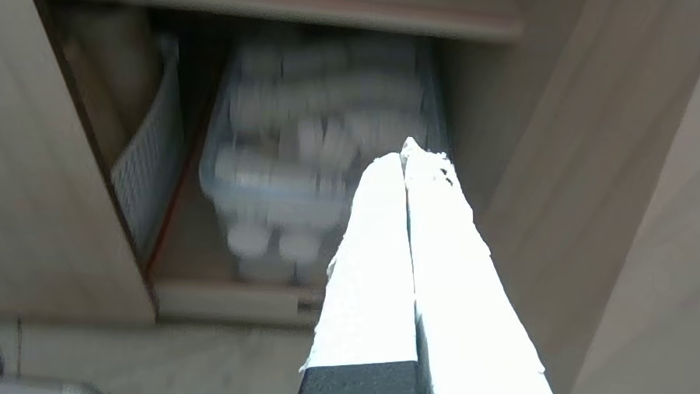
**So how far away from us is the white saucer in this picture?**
No white saucer in view, so I can't say.

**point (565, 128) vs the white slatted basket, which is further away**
the white slatted basket

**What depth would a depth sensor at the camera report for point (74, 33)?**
around 60.7 cm

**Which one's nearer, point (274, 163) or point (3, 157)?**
point (3, 157)

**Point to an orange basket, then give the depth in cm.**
The camera can't see the orange basket from here.

